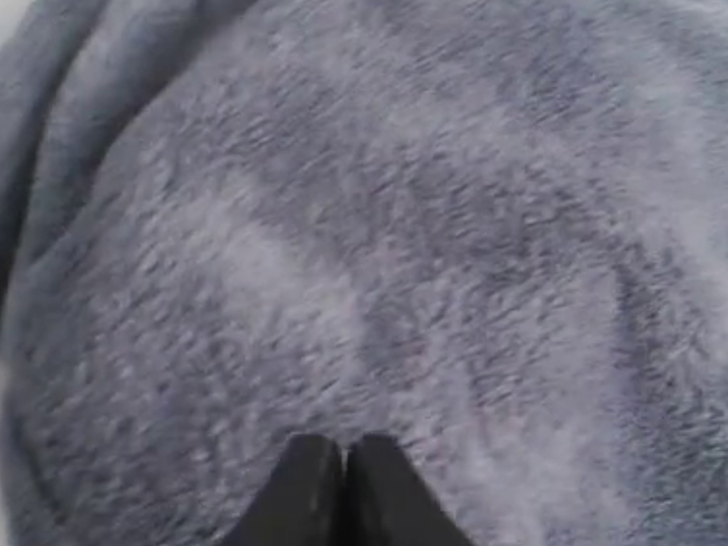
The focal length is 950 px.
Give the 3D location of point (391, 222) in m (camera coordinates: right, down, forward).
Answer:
(0.005, -0.010, 0.191)

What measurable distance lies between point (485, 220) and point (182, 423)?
0.237ft

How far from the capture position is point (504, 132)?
20.1cm

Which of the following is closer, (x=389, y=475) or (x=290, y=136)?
(x=389, y=475)

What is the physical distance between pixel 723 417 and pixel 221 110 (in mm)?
127

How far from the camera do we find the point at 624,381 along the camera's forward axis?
20.3 cm

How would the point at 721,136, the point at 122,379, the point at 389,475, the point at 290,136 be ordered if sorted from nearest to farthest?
the point at 389,475 → the point at 122,379 → the point at 290,136 → the point at 721,136

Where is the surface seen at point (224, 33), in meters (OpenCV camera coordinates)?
(-0.033, -0.057, 0.227)

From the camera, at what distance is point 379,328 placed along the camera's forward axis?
0.177 metres

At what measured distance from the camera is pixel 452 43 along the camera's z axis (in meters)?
0.215

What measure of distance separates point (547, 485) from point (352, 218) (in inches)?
2.64

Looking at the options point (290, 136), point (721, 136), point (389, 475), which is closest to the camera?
point (389, 475)

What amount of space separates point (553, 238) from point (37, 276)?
0.110 metres

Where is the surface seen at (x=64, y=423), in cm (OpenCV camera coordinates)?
(-5.7, 2.9, 17.9)

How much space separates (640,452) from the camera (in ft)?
0.688

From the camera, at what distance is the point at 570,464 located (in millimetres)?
200

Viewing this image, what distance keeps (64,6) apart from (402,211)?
0.116 metres

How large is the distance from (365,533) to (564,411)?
110mm

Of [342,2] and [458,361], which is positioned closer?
[458,361]

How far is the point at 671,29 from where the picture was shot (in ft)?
0.749

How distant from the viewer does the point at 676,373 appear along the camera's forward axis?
0.206 metres

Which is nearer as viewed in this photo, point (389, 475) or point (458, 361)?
point (389, 475)

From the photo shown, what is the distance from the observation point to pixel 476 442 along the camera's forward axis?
177 mm
